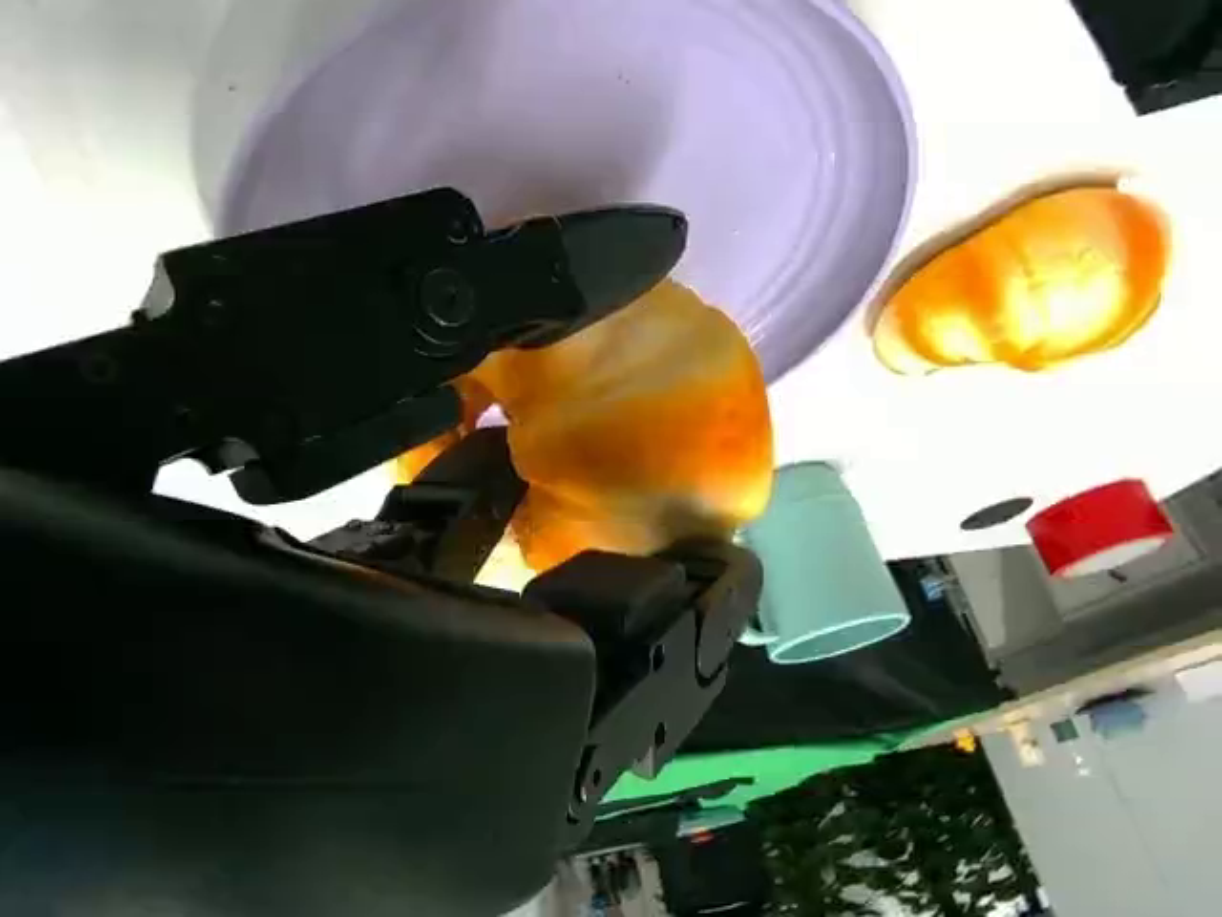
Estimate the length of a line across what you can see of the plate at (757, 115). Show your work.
True size ≈ 16.2 cm
Edges: (321, 60), (903, 217)
Size in pixels = √((903 - 321)² + (217 - 60)²) = 603 px
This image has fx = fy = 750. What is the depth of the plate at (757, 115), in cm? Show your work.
Depth = focal length × true size / size in pixels = 750 × 16.2 / 603 = 20.1 cm
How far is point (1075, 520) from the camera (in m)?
0.585
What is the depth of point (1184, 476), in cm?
60.6
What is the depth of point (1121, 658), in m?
1.766
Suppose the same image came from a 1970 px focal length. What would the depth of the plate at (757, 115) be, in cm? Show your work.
Depth = focal length × true size / size in pixels = 1970 × 16.2 / 603 = 52.9 cm
